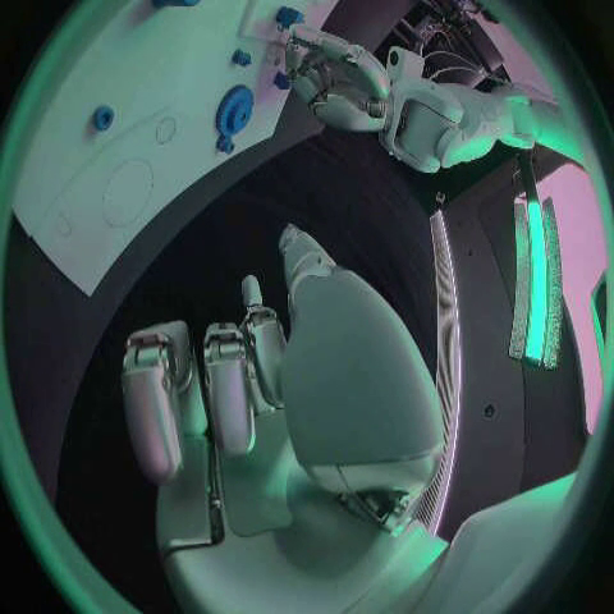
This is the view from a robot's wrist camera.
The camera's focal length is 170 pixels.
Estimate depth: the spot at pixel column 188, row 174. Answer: 7 in
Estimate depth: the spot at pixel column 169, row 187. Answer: 6 in
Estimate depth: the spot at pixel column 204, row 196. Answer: 10 in
